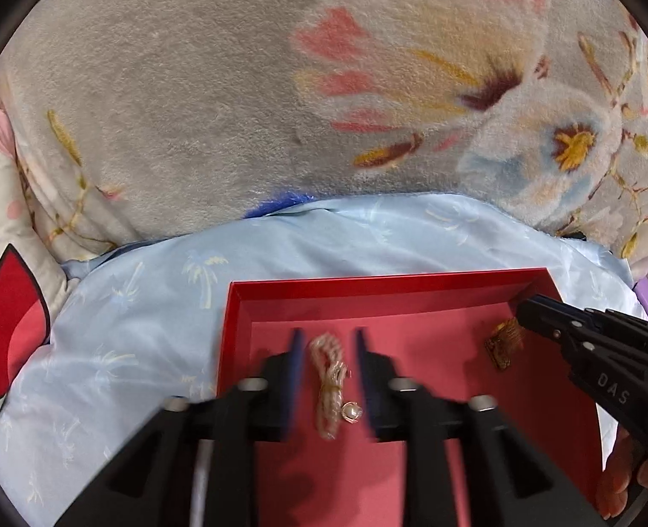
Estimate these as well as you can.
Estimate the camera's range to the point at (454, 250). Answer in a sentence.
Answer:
The point at (454, 250) appears at a camera distance of 8.1 inches.
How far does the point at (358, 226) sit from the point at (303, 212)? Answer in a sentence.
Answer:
The distance of the point at (303, 212) from the point at (358, 226) is about 1.9 inches.
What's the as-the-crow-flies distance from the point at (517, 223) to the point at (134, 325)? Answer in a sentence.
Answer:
The vector from the point at (517, 223) to the point at (134, 325) has a length of 14.4 inches.
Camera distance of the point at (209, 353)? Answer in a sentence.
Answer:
Measured from the camera, the point at (209, 353) is 6.7 inches away.
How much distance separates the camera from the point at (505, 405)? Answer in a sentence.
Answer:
From where the picture was taken, the point at (505, 405) is about 5.5 inches away.
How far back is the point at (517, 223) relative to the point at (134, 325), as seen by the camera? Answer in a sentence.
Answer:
Compared with the point at (134, 325), the point at (517, 223) is farther from the lens by 1.5 inches.
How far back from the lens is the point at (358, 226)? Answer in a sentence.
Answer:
Relative to the camera, the point at (358, 226) sits at a depth of 8.3 inches.
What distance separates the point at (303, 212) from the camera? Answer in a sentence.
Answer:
The estimated depth of the point at (303, 212) from the camera is 8.8 inches.
